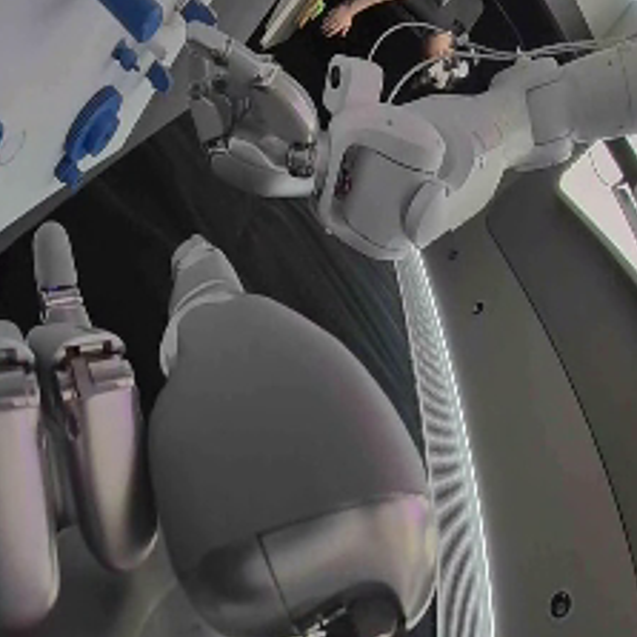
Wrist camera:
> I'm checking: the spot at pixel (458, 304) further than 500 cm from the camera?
No.
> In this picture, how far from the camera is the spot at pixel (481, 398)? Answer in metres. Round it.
About 1.82 m.
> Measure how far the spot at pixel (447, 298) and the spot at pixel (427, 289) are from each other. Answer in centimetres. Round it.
About 19 cm.
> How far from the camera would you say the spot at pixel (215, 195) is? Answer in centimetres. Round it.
About 122 cm.
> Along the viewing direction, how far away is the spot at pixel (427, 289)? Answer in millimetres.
About 2515 mm.
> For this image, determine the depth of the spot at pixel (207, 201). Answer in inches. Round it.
About 45 in.
